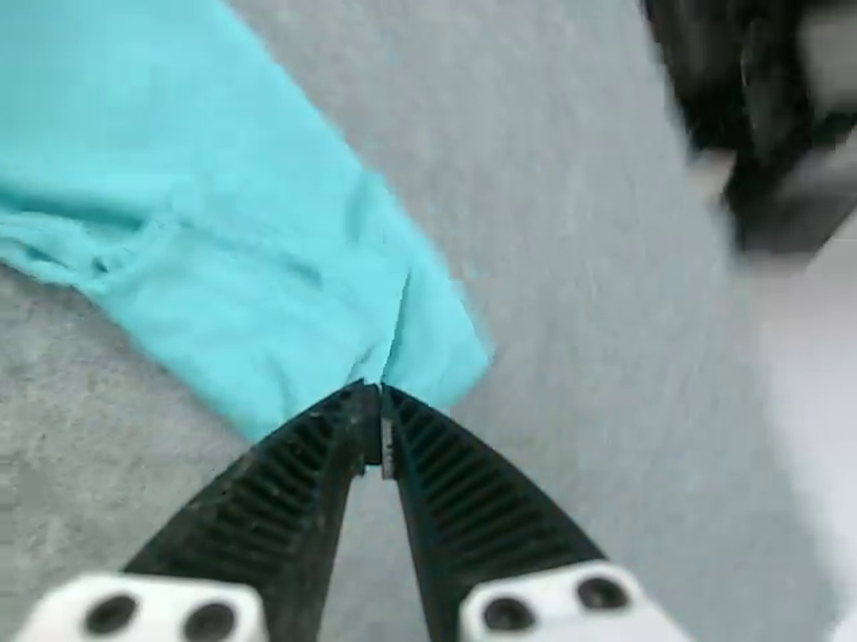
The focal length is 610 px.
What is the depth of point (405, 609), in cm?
32.8
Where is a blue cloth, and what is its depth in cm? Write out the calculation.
Pixel: (180, 187)
Edge pixels: (104, 310), (322, 118)
Apparent size = sqrt((322 - 104)^2 + (310 - 118)^2) = 290 px
Real size: about 12.7 cm
Distance from the camera = focal length * real size / apparent size = 610 * 12.7 / 290 = 26.7 cm
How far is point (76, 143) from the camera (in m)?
0.242
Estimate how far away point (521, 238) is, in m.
0.331
